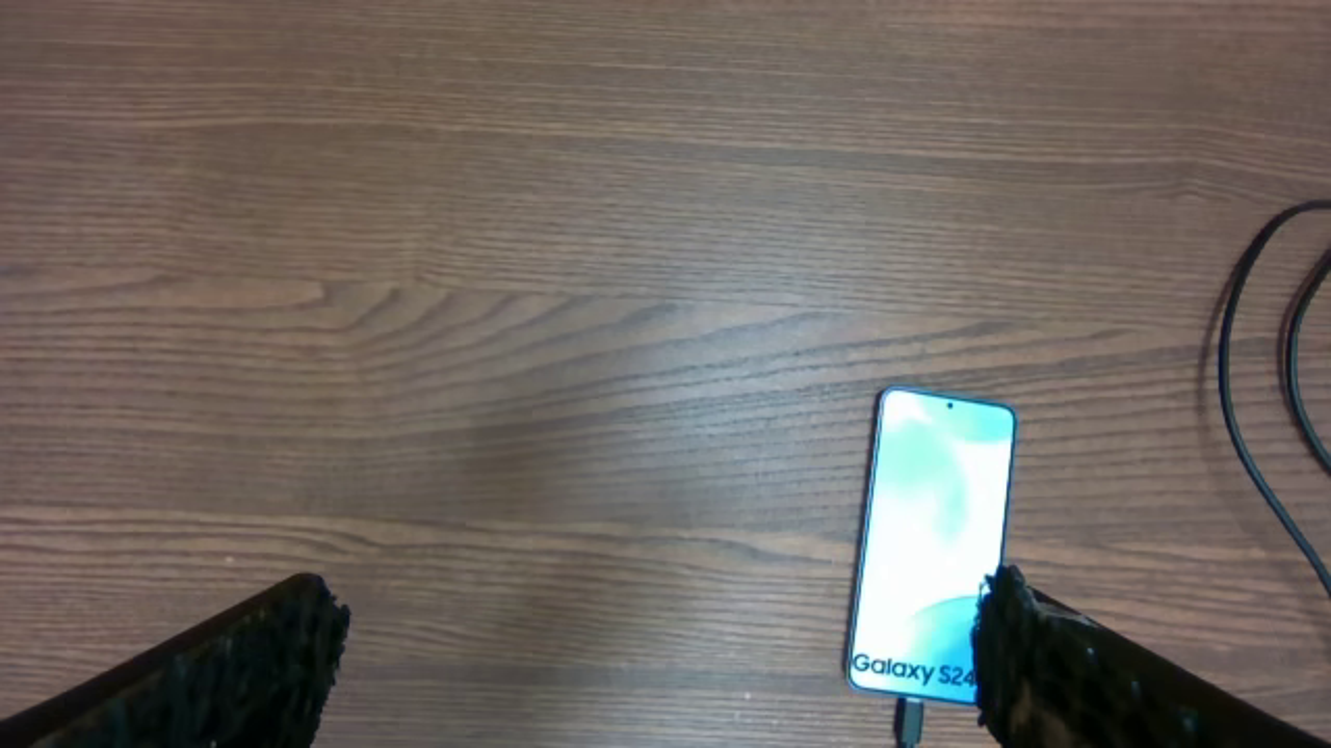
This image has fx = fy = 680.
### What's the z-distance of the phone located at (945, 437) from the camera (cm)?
36.0 cm

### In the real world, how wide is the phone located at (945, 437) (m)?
0.075 m

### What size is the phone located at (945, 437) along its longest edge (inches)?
6.2 in

